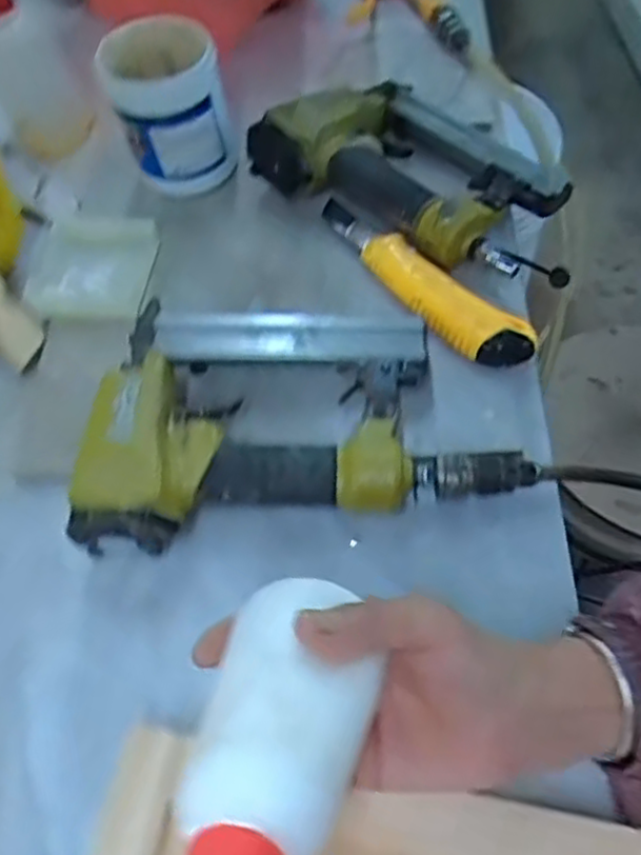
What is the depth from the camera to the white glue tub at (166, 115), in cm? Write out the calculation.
Edges: (143, 17), (201, 193)
True size parallel to the image plane ≈ 13.3 cm
Size in pixels = √((201 - 143)² + (193 - 17)²) = 185 px
Focal length ≈ 740 px
Depth = focal length · true size / size in pixels = 740 · 13.3 / 185 = 53.2 cm
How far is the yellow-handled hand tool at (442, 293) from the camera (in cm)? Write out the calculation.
Edges: (322, 216), (530, 359)
True size parallel to the image plane ≈ 16.6 cm
Size in pixels = √((530 - 322)² + (359 - 216)²) = 252 px
Depth = focal length · true size / size in pixels = 740 · 16.6 / 252 = 48.7 cm
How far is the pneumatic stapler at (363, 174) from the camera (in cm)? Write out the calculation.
Edges: (247, 130), (570, 279)
True size parallel to the image plane ≈ 24.8 cm
Size in pixels = √((570 - 247)² + (279 - 130)²) = 356 px
Depth = focal length · true size / size in pixels = 740 · 24.8 / 356 = 51.6 cm
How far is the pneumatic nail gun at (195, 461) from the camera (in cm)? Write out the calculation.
Edges: (110, 371), (533, 485)
True size parallel to the image plane ≈ 24.9 cm
Size in pixels = √((533 - 110)² + (485 - 371)²) = 438 px
Depth = focal length · true size / size in pixels = 740 · 24.9 / 438 = 42.1 cm
